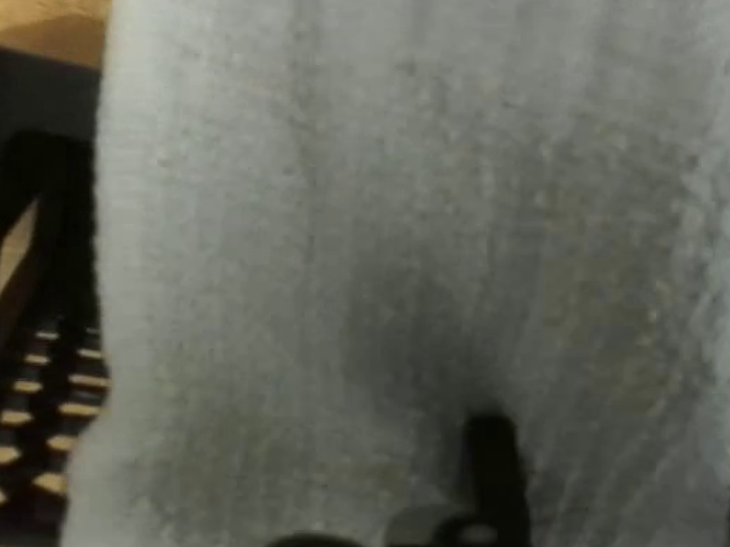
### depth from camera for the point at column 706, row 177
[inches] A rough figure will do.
From the lens, the point at column 706, row 177 is about 5 in away.

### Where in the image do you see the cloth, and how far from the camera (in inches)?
column 430, row 153, 5 in

